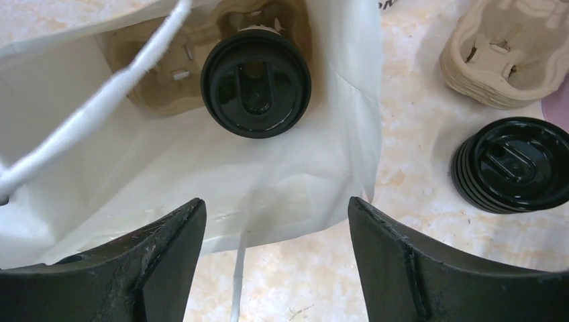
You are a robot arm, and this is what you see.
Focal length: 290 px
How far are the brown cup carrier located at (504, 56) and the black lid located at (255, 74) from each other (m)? Around 0.289 m.
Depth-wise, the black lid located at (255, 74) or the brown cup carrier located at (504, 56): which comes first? The black lid.
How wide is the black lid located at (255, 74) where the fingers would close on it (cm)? Around 8.4 cm.
